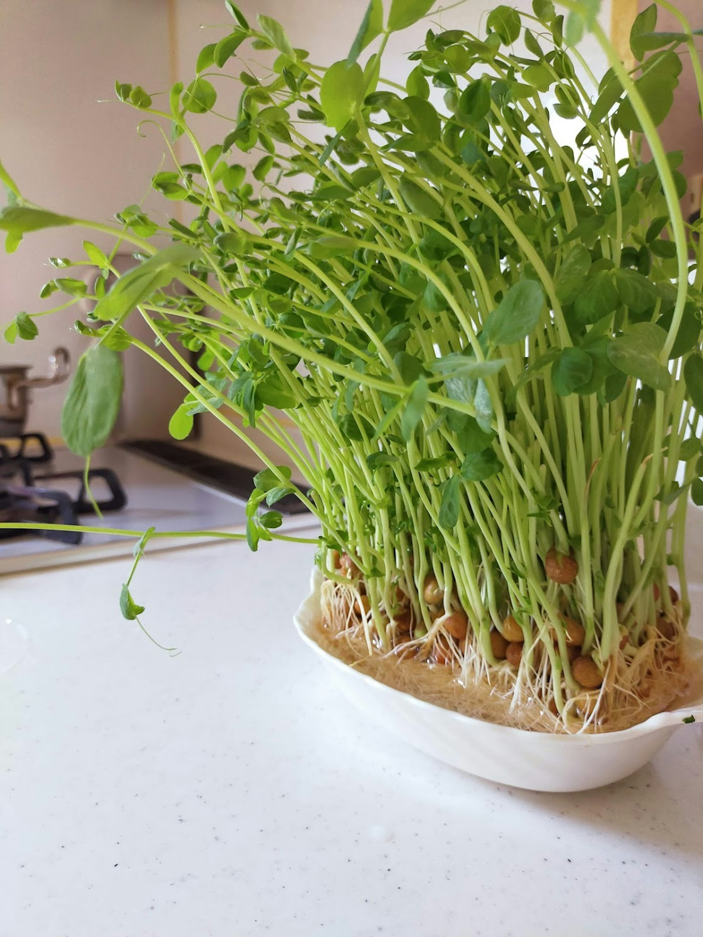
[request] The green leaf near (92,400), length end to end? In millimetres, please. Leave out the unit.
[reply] 32
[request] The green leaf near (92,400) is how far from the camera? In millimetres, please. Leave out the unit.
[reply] 303
